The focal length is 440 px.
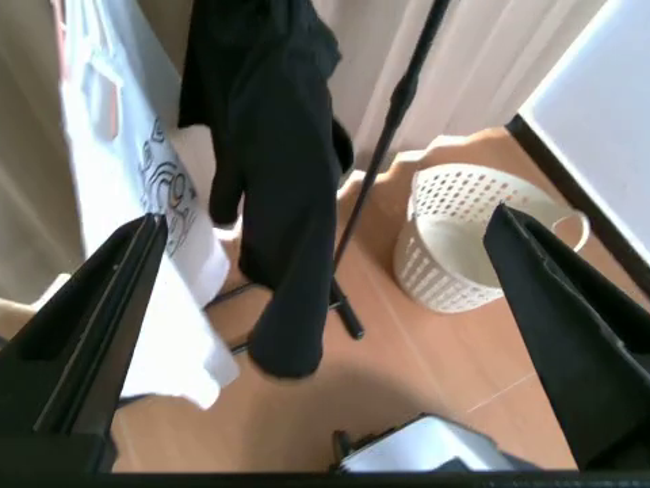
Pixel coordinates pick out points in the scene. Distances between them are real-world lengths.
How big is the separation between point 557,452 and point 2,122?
1.578 m

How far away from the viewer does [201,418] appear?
1225 mm

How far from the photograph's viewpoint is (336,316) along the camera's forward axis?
55.64 inches

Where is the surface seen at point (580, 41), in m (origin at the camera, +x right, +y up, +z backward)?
(0.759, 0.605, -1.366)

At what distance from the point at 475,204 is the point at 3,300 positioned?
138.2cm

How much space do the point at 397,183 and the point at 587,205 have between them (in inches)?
25.65

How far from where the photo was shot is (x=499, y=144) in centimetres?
165.5

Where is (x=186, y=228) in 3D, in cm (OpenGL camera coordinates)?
(-22.1, 2.5, -69.1)

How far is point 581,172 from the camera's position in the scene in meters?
1.559

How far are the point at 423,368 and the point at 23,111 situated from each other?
1213mm

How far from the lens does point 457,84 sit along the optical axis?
1263 mm

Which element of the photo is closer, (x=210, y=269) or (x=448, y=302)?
(x=210, y=269)

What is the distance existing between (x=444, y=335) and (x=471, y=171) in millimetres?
519

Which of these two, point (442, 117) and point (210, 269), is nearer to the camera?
point (210, 269)

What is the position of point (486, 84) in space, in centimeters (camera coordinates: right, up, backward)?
(48.1, 47.6, -135.0)

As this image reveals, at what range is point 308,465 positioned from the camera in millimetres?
1200

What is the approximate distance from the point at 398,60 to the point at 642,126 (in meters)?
0.823

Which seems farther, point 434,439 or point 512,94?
point 512,94

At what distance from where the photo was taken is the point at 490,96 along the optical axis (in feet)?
4.714

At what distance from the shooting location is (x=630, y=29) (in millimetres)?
1251

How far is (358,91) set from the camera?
104.7 cm
